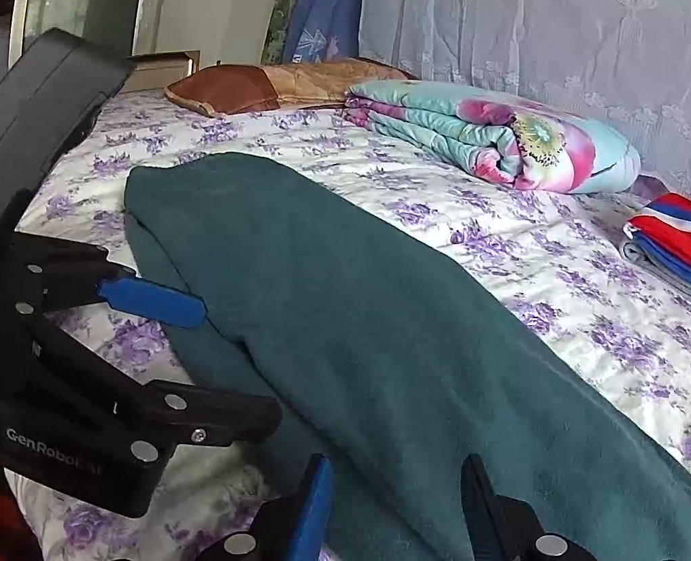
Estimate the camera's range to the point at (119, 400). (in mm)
Its depth is about 101 millimetres.
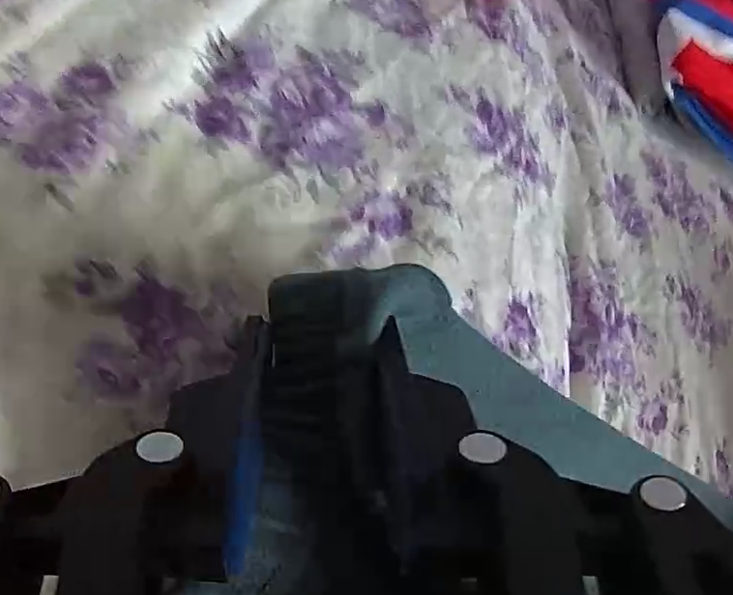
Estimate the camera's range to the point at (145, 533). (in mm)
Its depth is about 67 millimetres.
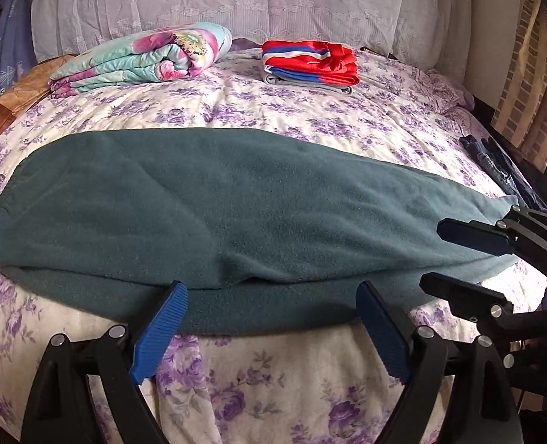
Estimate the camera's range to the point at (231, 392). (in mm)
Its depth is about 85 millimetres.
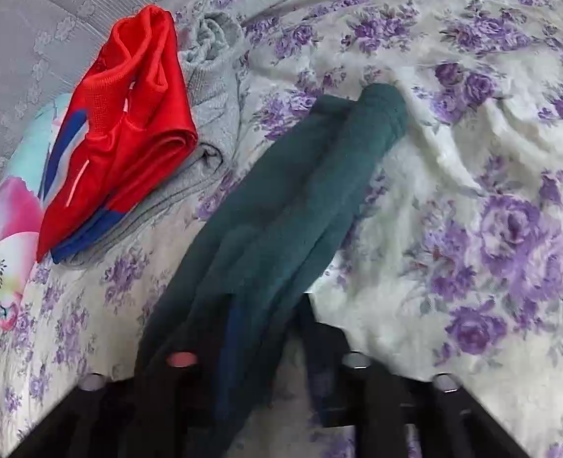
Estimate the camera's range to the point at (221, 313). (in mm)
Its depth is about 100 millimetres.
